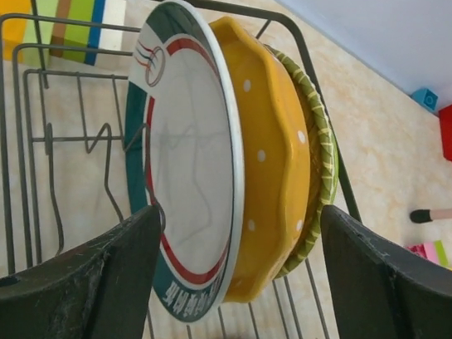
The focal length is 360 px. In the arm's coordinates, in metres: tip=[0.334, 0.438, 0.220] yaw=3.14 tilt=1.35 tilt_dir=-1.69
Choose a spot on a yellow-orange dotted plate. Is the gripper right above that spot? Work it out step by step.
Yellow-orange dotted plate: pixel (273, 126)
Where the gripper would land: (230, 218)
Offset right in the image ≈ 0.021 m
Offset up in the image ≈ 0.051 m
Image right, in the arm's axes = (cos(yaw), sin(yaw)) = (cos(3.14), sin(3.14)) = (-1.000, 0.002)
Image up, in the arm's axes = (-sin(yaw), cos(yaw)) = (-0.002, -1.000)
Move = offset right × image right + offset up × image up = 0.021 × (-1.000, 0.002) + 0.051 × (-0.002, -1.000) = (-0.021, -0.051) m
Target = tip + move = (0.334, 0.438) + (-0.021, -0.051) = (0.313, 0.387) m
Distance to move = √((-0.021)² + (-0.051)²) = 0.055 m
Lined up (within 0.02 m)? 0.055 ≥ 0.02, so no
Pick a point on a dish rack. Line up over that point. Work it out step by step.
Dish rack: pixel (29, 140)
Where the gripper would land: (230, 218)
Offset right in the image ≈ -0.105 m
Offset up in the image ≈ 0.102 m
Image right, in the arm's axes = (cos(yaw), sin(yaw)) = (cos(3.14), sin(3.14)) = (-1.000, 0.002)
Image up, in the arm's axes = (-sin(yaw), cos(yaw)) = (-0.002, -1.000)
Move = offset right × image right + offset up × image up = -0.105 × (-1.000, 0.002) + 0.102 × (-0.002, -1.000) = (0.105, -0.102) m
Target = tip + move = (0.334, 0.438) + (0.105, -0.102) = (0.439, 0.336) m
Distance to move = √(0.105² + (-0.102)²) = 0.146 m
Lined up before moving (within 0.02 m)? 0.146 ≥ 0.02, so no
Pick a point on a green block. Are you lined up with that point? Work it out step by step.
Green block: pixel (85, 6)
Where the gripper would land: (230, 218)
Offset right in the image ≈ -0.088 m
Offset up in the image ≈ 0.230 m
Image right, in the arm's axes = (cos(yaw), sin(yaw)) = (cos(3.14), sin(3.14)) = (-1.000, 0.002)
Image up, in the arm's axes = (-sin(yaw), cos(yaw)) = (-0.002, -1.000)
Move = offset right × image right + offset up × image up = -0.088 × (-1.000, 0.002) + 0.230 × (-0.002, -1.000) = (0.088, -0.230) m
Target = tip + move = (0.334, 0.438) + (0.088, -0.230) = (0.422, 0.208) m
Distance to move = √(0.088² + (-0.230)²) = 0.246 m
Lined up (within 0.02 m)? 0.246 ≥ 0.02, so no
